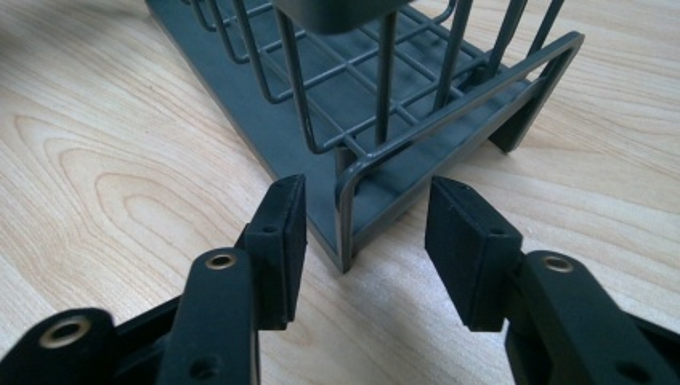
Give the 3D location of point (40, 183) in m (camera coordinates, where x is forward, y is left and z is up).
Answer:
(0.160, 0.138, 0.004)

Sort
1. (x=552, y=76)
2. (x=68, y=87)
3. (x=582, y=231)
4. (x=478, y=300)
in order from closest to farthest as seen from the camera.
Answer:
(x=478, y=300)
(x=552, y=76)
(x=582, y=231)
(x=68, y=87)

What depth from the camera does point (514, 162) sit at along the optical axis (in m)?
0.15

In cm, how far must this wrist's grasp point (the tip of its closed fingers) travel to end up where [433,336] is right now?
4.8

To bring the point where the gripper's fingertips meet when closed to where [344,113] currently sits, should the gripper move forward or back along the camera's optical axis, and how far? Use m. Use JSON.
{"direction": "forward", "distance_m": 0.029}

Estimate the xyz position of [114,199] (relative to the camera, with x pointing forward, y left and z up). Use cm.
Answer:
(15.3, 9.9, -0.3)

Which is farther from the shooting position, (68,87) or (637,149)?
(68,87)

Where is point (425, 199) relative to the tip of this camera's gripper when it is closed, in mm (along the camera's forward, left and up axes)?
(30, -26, 3)

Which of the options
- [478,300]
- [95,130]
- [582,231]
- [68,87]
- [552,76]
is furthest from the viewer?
[68,87]

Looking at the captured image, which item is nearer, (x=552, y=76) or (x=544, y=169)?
(x=552, y=76)

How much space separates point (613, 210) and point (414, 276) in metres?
0.09

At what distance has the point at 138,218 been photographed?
0.483 feet

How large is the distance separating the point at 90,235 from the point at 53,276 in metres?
0.02

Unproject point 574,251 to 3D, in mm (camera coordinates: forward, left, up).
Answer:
(130, -88, -22)

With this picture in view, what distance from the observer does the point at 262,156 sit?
13.9cm

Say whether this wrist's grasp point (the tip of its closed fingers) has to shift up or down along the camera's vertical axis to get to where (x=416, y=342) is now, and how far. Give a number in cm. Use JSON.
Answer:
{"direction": "down", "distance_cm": 4.4}

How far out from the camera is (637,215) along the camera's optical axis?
0.14 meters

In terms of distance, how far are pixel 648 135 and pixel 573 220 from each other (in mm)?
64

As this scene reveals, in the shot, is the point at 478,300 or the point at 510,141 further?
the point at 510,141

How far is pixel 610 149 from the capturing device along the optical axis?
15.4cm

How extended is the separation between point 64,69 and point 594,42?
0.31 m

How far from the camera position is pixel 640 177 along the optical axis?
0.477 ft

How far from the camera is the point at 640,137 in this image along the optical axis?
0.16 meters

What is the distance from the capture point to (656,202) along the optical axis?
139mm

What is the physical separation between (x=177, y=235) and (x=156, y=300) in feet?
0.09

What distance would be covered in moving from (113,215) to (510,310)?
15.4cm

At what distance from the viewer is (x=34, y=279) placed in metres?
0.14
